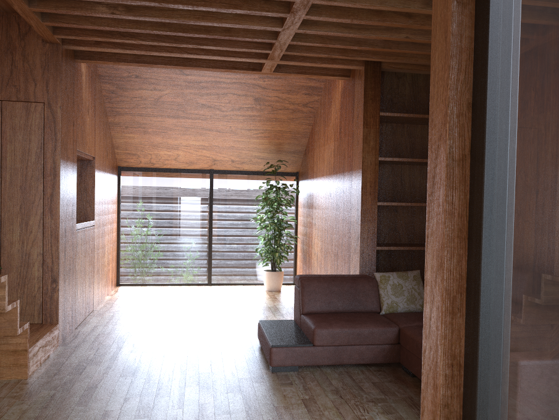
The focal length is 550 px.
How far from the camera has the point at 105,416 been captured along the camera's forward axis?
290 cm

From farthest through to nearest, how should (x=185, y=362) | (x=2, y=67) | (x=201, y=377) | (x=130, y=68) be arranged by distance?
(x=130, y=68) > (x=2, y=67) > (x=185, y=362) > (x=201, y=377)

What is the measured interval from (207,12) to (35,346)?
2.45 meters

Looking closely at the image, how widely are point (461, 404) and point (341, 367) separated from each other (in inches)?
106

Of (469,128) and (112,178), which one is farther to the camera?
(112,178)

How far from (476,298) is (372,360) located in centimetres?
275

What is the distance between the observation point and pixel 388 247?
4.63 meters

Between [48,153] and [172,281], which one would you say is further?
[172,281]

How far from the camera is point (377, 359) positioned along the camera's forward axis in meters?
3.75

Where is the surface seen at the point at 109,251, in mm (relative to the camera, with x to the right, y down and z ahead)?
(-2018, 492, 6575)

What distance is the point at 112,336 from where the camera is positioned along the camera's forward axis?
15.0 feet

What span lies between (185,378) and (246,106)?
11.8ft

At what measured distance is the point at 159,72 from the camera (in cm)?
578

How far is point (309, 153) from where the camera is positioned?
22.4ft

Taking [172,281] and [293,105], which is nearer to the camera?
[293,105]

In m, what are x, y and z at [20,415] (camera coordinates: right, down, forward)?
(-1.35, 1.07, 2.91)

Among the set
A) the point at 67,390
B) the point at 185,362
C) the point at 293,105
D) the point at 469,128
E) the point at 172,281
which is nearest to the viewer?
the point at 469,128

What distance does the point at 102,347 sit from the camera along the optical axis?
4.23 m

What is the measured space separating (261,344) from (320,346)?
594 mm

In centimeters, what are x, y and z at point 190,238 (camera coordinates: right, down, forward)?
(-119, 38, 738)

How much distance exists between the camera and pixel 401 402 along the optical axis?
313 cm

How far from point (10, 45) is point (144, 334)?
247cm

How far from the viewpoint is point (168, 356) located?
4.01 meters
